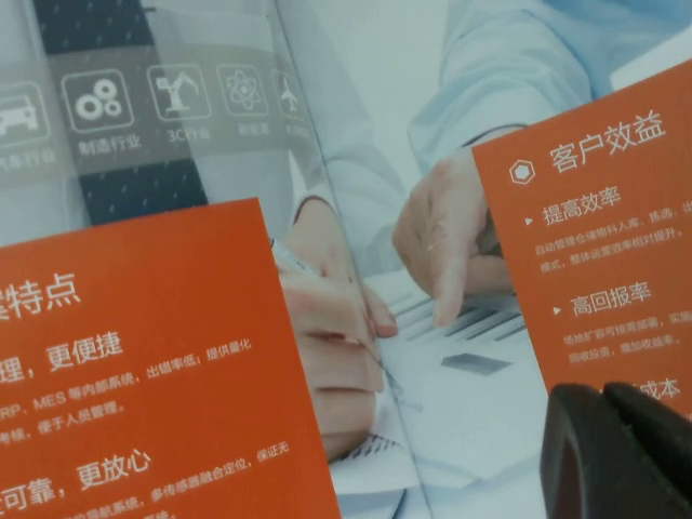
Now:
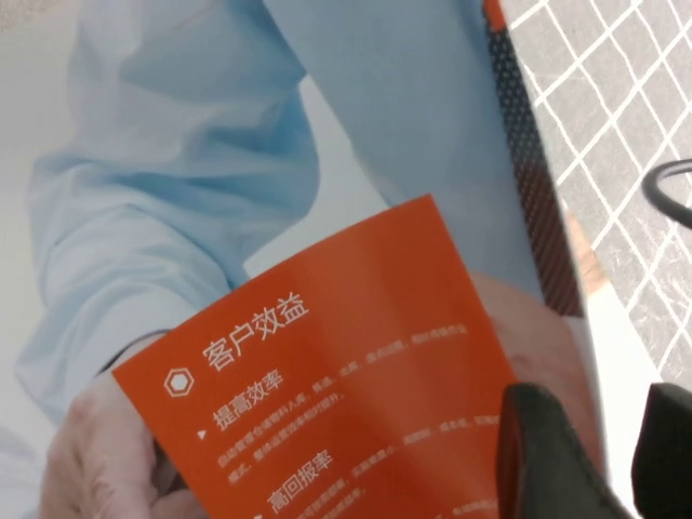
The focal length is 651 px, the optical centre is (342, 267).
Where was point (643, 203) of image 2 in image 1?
out of view
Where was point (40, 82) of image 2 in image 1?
out of view
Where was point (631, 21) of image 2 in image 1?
out of view
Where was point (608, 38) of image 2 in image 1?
out of view
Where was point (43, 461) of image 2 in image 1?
[405, 199]
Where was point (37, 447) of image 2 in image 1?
[404, 189]
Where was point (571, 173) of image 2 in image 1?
out of view
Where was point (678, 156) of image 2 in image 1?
out of view
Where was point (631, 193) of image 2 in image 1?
out of view
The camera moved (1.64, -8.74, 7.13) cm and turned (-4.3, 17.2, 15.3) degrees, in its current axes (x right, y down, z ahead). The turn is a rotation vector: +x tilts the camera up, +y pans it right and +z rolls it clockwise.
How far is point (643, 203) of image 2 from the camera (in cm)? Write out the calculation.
Match in image 1: out of view, so can't triangulate
Depth ≈ 37.3 cm
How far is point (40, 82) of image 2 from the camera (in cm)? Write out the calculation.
Match in image 1: out of view, so can't triangulate
Depth ≈ 18.7 cm
